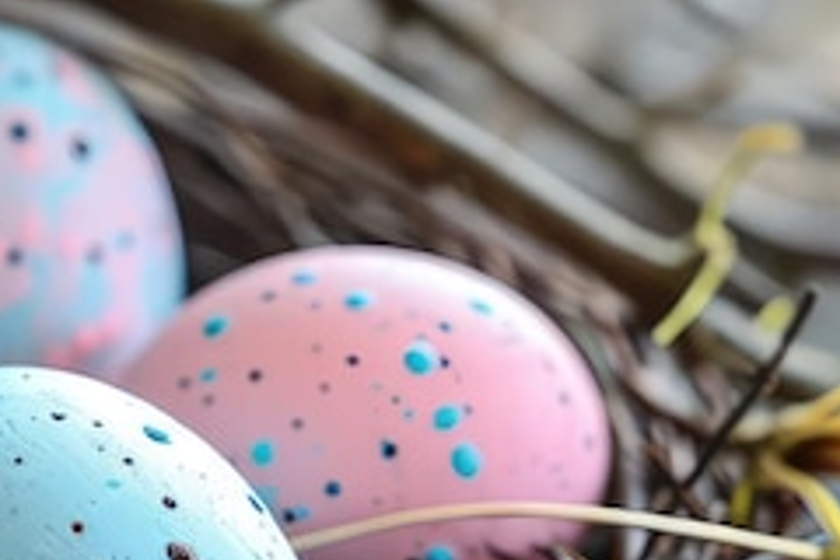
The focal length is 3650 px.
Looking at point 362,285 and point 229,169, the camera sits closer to point 362,285.
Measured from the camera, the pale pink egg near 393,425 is 39.4 centimeters away.
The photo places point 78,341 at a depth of 42.7 centimeters.
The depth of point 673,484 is 41.3 centimeters.
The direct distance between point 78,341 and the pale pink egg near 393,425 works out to 5.1 centimeters.
